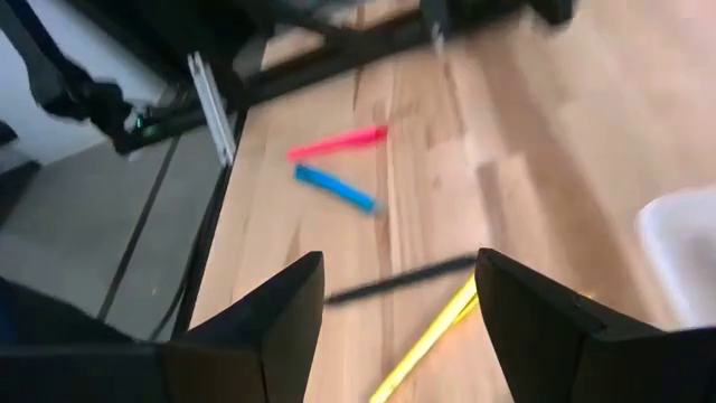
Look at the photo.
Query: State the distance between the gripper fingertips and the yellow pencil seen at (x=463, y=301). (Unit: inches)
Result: 7.3 inches
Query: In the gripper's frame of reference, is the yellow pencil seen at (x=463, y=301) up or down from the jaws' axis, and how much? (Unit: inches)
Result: 4.4 inches down
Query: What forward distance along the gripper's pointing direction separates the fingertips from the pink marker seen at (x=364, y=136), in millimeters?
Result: 328 millimeters
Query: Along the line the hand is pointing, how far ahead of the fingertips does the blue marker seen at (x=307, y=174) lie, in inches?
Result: 12.3 inches
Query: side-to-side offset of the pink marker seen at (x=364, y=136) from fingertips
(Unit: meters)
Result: 0.011 meters left
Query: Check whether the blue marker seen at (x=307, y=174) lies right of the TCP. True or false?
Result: false
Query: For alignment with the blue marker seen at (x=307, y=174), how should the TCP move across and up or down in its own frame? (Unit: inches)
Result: 3.0 inches left; 2.5 inches down
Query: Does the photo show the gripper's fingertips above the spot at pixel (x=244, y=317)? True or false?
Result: true
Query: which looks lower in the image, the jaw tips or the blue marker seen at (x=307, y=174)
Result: the jaw tips
